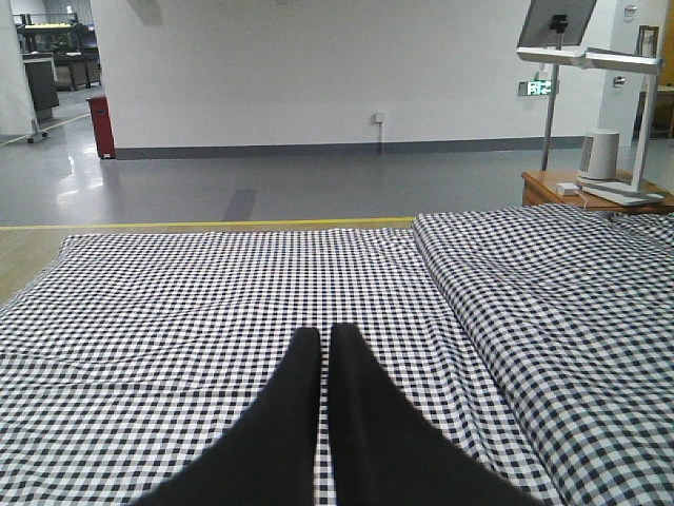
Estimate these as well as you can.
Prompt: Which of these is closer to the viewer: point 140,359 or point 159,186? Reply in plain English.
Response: The closer one is point 140,359.

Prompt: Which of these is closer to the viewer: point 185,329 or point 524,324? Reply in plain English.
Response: The closer one is point 524,324.

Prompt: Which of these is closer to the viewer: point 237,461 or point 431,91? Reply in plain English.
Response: The closer one is point 237,461.

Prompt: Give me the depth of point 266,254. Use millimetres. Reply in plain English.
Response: Around 1379 mm.

